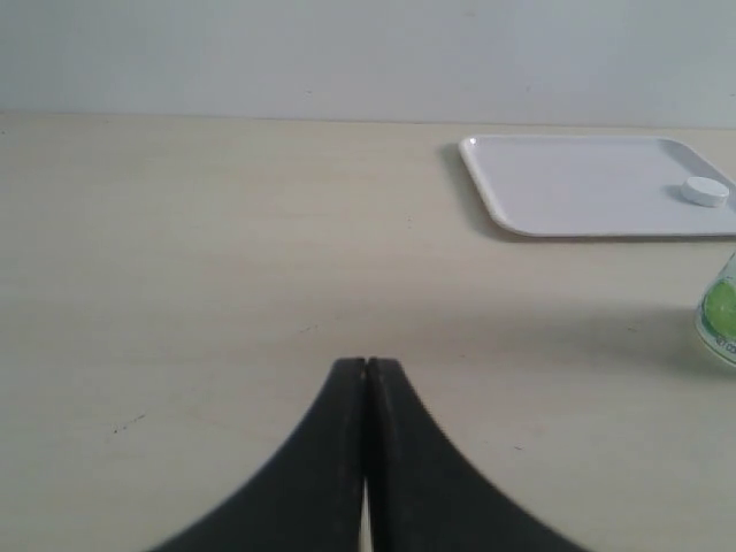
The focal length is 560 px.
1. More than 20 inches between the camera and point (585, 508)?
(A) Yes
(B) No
B
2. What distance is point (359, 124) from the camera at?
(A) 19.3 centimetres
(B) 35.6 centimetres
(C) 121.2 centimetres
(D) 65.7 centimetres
D
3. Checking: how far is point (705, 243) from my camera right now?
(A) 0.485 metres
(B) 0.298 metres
A
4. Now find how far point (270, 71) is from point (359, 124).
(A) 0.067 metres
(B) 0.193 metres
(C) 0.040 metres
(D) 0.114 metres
D
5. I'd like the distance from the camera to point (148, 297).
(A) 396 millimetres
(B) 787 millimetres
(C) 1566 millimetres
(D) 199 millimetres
A
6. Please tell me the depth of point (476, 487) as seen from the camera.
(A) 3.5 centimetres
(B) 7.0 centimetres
B
